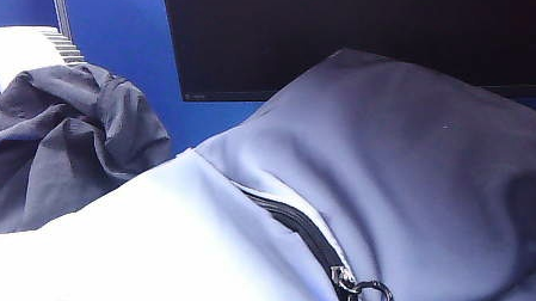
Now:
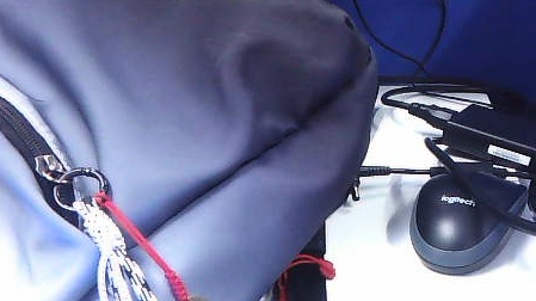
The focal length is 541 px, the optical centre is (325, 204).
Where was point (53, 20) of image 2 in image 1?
[337, 145]
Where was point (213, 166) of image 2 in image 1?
[481, 289]
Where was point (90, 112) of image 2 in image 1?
[371, 230]
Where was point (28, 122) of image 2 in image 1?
[322, 234]
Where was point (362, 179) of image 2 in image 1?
out of view
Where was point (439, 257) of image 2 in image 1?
out of view
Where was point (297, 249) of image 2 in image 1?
out of view
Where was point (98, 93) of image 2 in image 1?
[377, 212]
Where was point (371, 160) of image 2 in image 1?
out of view
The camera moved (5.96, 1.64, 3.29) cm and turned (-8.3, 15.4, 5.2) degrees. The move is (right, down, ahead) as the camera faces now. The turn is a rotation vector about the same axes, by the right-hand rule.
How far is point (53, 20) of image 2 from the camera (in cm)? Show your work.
Same point in image 1: (337, 145)
Lens distortion: small
With the camera's turn undone = (337, 145) rotated by (8.3, -15.4, -5.2) degrees = (177, 66)
Parallax in x = 177 - 53 = 124 px
Pixels from centre = 177 - 325 = -148 px
Depth = (focal length * move right - pixels from centre * move ahead) / parallax = (541 * 5.96 - (-148) * 3.29) / 124 = (3224.36 - (-486.92)) / 124 = 3711.28 / 124 = 29.9 cm
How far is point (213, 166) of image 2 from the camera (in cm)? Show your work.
Same point in image 1: (481, 289)
Lens distortion: small
With the camera's turn undone = (481, 289) rotated by (8.3, -15.4, -5.2) degrees = (334, 201)
Parallax in x = 334 - 213 = 121 px
Pixels from centre = 334 - 325 = 9 px
Depth = (focal length * move right - pixels from centre * move ahead) / parallax = (541 * 5.96 - 9 * 3.29) / 121 = (3224.36 - 29.61) / 121 = 3194.75 / 121 = 26.4 cm
